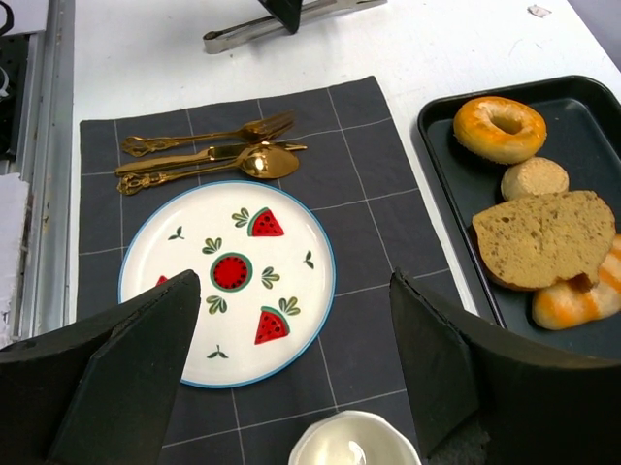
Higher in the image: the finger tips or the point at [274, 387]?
the finger tips
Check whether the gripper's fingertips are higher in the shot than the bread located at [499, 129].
no
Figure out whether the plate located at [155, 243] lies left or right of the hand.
left
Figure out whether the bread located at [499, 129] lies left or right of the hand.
right
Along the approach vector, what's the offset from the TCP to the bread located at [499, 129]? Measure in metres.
0.264
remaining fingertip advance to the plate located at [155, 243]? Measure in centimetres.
15.6
